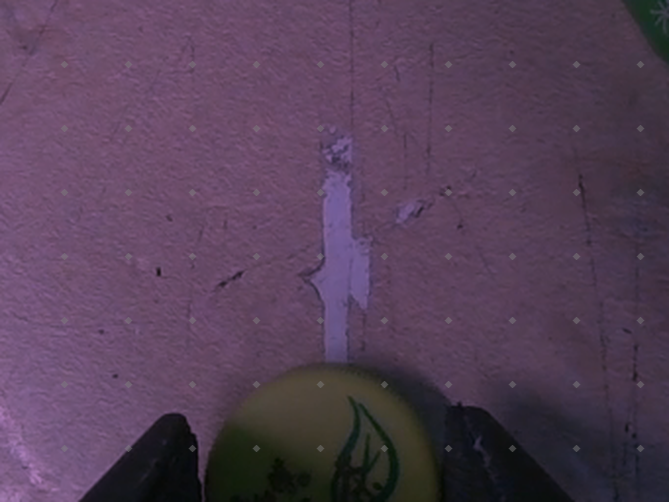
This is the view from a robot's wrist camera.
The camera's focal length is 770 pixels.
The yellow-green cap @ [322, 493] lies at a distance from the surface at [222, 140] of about 52 millimeters.
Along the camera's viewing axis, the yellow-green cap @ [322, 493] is 96 millimeters out.
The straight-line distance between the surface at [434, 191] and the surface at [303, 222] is 20 millimeters.
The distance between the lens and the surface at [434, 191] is 112 millimeters.
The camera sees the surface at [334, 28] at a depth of 117 millimeters.
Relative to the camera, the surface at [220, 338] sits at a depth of 110 millimeters.
